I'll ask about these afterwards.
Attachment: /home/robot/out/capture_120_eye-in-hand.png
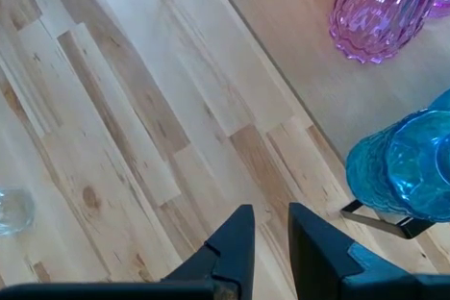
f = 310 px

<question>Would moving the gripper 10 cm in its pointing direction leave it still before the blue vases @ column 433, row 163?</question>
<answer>No</answer>
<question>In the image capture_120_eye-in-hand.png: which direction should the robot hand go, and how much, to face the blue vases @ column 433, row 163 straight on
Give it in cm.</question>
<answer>right 8.1; up 0.3</answer>
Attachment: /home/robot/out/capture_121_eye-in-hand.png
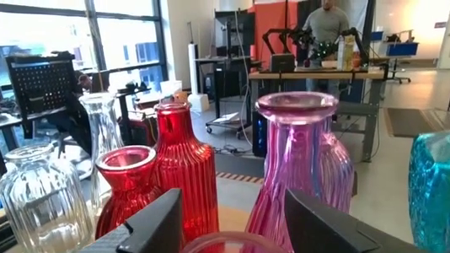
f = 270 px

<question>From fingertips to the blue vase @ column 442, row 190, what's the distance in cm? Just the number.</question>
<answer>14.0</answer>
